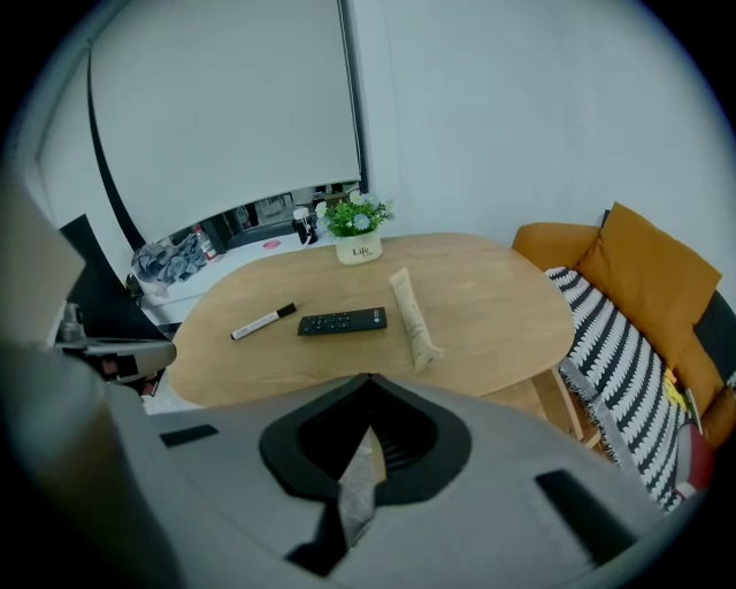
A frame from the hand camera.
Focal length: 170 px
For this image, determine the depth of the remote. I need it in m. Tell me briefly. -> The remote appears at a camera distance of 0.279 m.
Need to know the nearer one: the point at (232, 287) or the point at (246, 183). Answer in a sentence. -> Weighing the point at (232, 287) against the point at (246, 183) for camera distance, the nearer is the point at (232, 287).
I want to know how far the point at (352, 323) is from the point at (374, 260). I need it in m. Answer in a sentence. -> The distance separating the point at (352, 323) and the point at (374, 260) is roughly 0.226 m.
